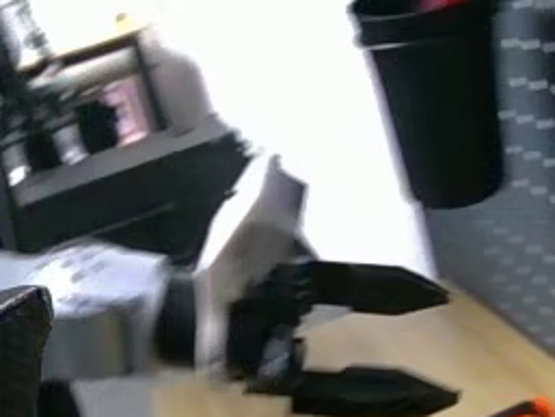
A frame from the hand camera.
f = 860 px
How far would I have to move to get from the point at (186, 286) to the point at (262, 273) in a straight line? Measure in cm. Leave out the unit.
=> 3.6
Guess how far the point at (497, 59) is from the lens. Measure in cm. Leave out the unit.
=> 44.0
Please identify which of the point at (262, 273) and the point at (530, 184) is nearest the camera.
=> point at (262, 273)
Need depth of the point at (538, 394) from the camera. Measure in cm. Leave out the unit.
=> 56.1
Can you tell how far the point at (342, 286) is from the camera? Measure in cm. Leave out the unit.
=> 42.8
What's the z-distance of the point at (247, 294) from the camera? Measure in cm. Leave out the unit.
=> 39.7
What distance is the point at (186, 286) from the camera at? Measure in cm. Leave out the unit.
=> 39.9
